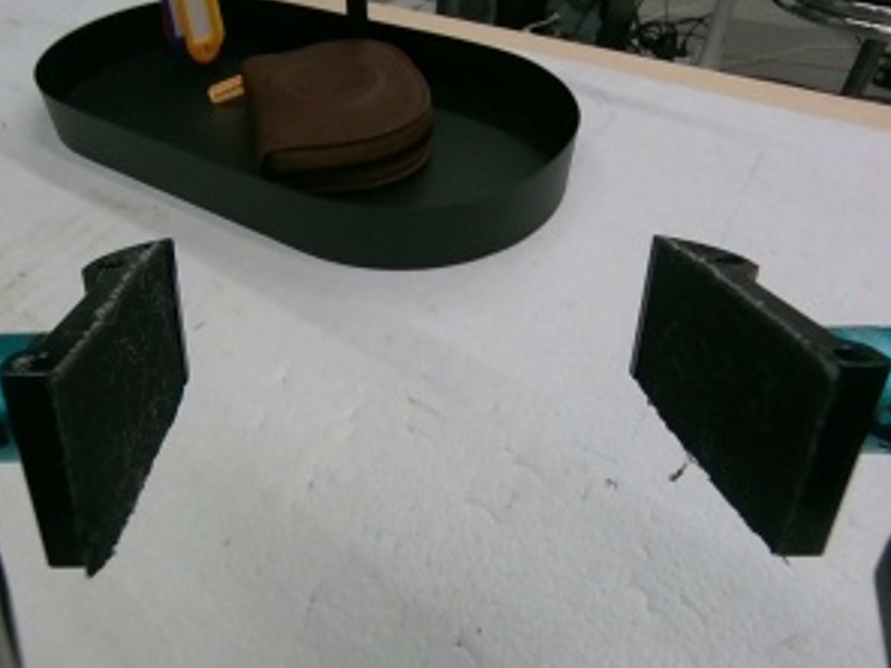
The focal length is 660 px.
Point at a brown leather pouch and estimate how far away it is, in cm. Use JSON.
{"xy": [347, 115], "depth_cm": 29.0}
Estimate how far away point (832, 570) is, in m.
0.164
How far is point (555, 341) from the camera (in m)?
0.226
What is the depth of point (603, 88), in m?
0.358
